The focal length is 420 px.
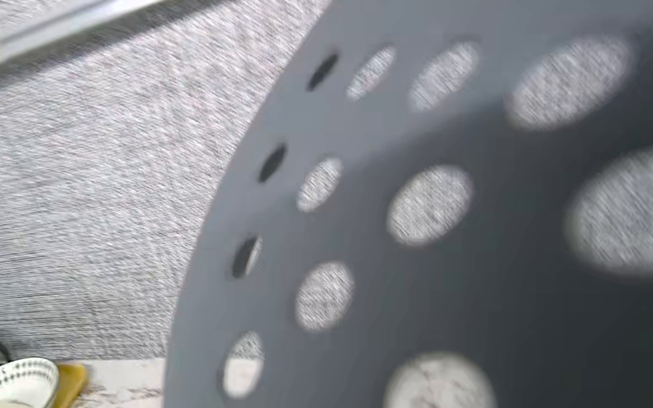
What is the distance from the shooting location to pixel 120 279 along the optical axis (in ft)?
1.968

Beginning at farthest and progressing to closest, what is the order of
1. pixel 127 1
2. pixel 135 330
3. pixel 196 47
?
pixel 135 330, pixel 196 47, pixel 127 1

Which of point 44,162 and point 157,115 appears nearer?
point 157,115

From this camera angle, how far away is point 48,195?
1.838ft

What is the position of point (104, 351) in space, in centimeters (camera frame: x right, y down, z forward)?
(-39.4, 24.6, 65.4)

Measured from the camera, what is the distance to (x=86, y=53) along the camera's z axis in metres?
0.489

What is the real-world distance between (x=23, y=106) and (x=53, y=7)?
140mm

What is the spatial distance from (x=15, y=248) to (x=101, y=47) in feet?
1.212

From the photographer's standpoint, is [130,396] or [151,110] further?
[130,396]

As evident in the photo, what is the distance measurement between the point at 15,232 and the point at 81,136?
0.226 meters

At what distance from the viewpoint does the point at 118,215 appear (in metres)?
0.563

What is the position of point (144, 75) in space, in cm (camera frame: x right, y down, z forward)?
(-22.6, -15.0, 49.5)

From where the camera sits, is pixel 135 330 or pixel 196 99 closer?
pixel 196 99

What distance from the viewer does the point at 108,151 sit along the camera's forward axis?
53.2 cm

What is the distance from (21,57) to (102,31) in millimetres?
133

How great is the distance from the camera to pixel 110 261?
0.592 m

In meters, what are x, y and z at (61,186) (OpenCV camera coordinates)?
(-0.396, -0.030, 0.554)

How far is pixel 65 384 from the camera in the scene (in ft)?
1.841

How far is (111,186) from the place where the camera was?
1.800 ft

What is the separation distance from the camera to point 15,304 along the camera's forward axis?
2.089ft

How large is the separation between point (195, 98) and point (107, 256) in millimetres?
281

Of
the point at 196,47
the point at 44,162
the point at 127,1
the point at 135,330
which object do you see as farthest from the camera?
the point at 135,330

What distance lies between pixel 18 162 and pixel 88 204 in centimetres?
12.7
